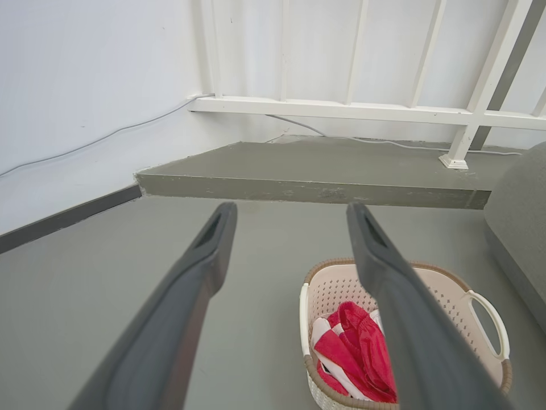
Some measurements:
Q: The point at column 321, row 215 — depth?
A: About 804 millimeters.
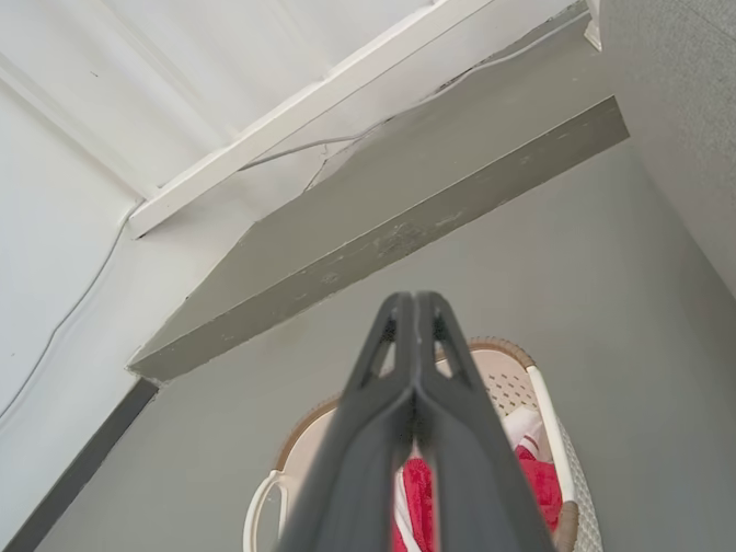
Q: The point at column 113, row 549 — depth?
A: About 855 millimeters.
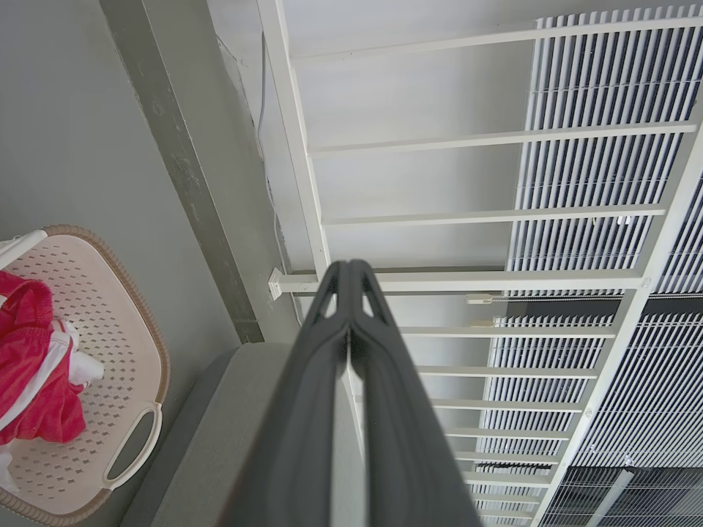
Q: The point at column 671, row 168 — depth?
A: About 749 millimeters.
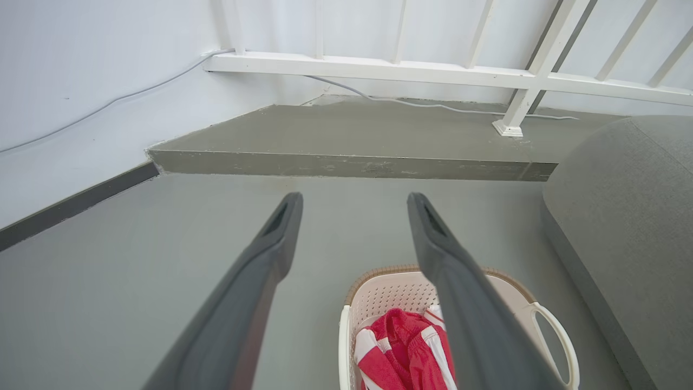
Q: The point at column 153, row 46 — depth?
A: About 535 millimeters.
